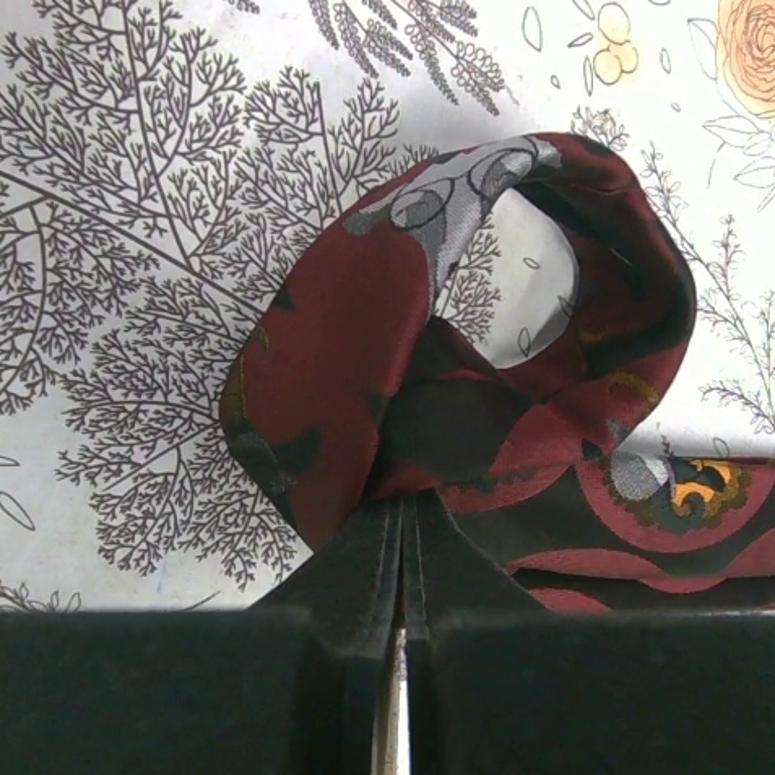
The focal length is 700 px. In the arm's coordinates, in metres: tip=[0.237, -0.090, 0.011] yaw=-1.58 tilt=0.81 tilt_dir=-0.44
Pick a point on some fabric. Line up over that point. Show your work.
Fabric: pixel (369, 410)
Where the gripper would land: (393, 476)
Offset right in the picture ≈ -0.017 m
Offset up in the picture ≈ 0.021 m
Picture right, in the arm's axes = (cos(yaw), sin(yaw)) = (cos(-1.58), sin(-1.58)) = (-0.009, -1.000)
Picture up, in the arm's axes = (-sin(yaw), cos(yaw)) = (1.000, -0.009)
Move = offset right × picture right + offset up × picture up = -0.017 × (-0.009, -1.000) + 0.021 × (1.000, -0.009) = (0.021, 0.017) m
New position = tip + move = (0.237, -0.090) + (0.021, 0.017) = (0.258, -0.073) m
Length of the move = √(0.021² + 0.017²) = 0.027 m
Lined up before the move (within 0.02 m)? 0.027 ≥ 0.02, so no
